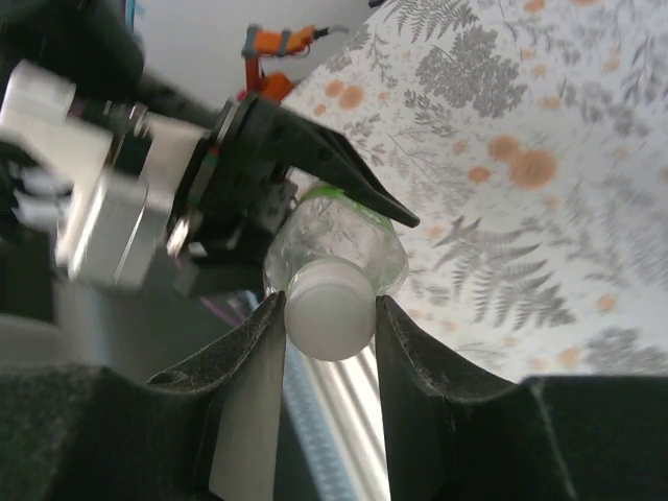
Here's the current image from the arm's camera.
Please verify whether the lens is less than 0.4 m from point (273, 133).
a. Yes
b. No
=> a
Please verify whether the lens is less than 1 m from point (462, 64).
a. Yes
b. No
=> a
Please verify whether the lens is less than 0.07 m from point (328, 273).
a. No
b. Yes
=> a
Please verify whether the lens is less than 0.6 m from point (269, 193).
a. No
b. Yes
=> b
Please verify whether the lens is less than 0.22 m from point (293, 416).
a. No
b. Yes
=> a
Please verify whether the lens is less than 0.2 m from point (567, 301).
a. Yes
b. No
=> b
